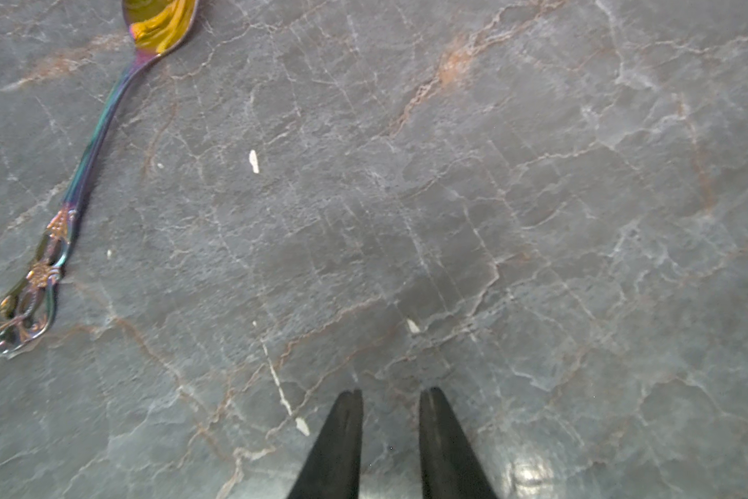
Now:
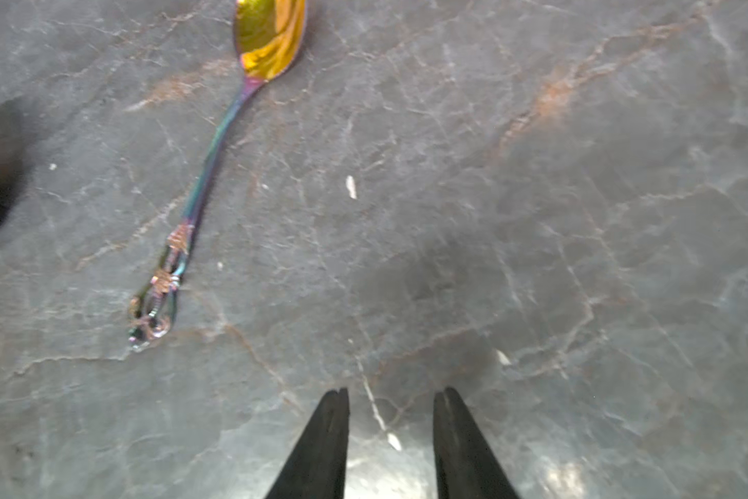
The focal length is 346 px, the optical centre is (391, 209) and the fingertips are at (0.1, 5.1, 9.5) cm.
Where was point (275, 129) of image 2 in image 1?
[172, 105]
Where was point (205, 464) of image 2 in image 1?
[90, 478]
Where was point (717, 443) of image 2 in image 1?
[618, 390]
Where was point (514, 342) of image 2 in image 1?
[423, 308]
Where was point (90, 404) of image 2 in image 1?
out of view
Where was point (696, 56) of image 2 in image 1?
[583, 23]
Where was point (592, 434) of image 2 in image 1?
[502, 395]
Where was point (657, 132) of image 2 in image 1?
[552, 95]
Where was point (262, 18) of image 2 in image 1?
out of view
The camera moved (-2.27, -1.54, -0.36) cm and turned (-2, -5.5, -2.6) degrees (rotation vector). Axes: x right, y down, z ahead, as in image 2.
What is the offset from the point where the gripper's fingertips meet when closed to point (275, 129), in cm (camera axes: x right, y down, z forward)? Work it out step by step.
In image 1: (172, 105)
Lens distortion: small
With the camera's turn undone = (172, 105) rotated by (2, 5.5, 2.6) degrees = (219, 89)
Disparity in x = 219 − 275 = -56 px
Pixels from centre = 219 − 391 = -172 px
Depth = (focal length × move right − pixels from centre × move ahead) / disparity = (346 × (-2.27) − (-172) × (-0.36)) / (-56) = (-785.42 − 61.92) / (-56) = -847.34 / (-56) = 15.1 cm
Right of the camera ≈ -5.0 cm
Down from the camera ≈ -3.3 cm
Offset = (right, down, depth) − fingertips = (-5.0, -3.3, 15.1) − (0.1, 5.1, 9.5) = (-5.1, -8.4, 5.6) cm
Between the fingers? no
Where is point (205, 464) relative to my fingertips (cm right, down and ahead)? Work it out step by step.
In image 1: (90, 478)
Lens distortion: small
With the camera's turn undone = (90, 478) rotated by (2, 5.5, 2.6) degrees = (140, 429)
Disparity in x = 140 − 205 = -65 px
Pixels from centre = 140 − 391 = -251 px
Depth = (focal length × move right − pixels from centre × move ahead) / disparity = (346 × (-2.27) − (-251) × (-0.36)) / (-65) = (-785.42 − 90.36) / (-65) = -875.78 / (-65) = 13.5 cm
Right of the camera ≈ -7.3 cm
Down from the camera ≈ 9.3 cm
Offset = (right, down, depth) − fingertips = (-7.3, 9.3, 13.5) − (0.1, 5.1, 9.5) = (-7.4, 4.2, 4.0) cm
Between the fingers? no
